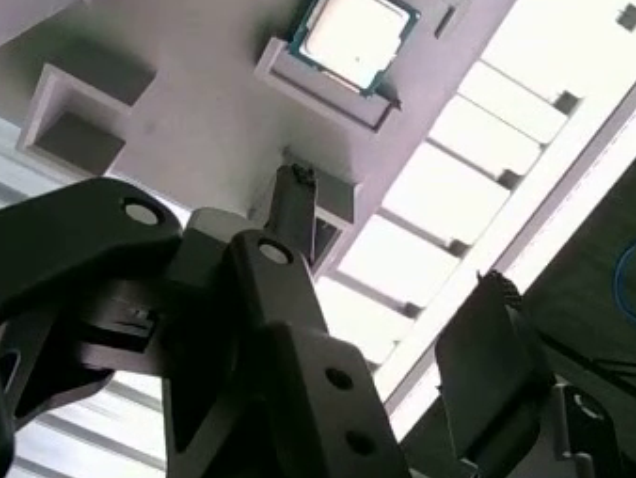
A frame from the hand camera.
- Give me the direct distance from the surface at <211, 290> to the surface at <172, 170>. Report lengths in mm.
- 227 millimetres
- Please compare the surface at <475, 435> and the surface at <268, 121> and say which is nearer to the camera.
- The surface at <475, 435>
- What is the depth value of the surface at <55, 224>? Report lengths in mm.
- 99 millimetres
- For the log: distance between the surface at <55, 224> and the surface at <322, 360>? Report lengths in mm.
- 40 millimetres
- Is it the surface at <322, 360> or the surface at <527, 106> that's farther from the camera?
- The surface at <527, 106>
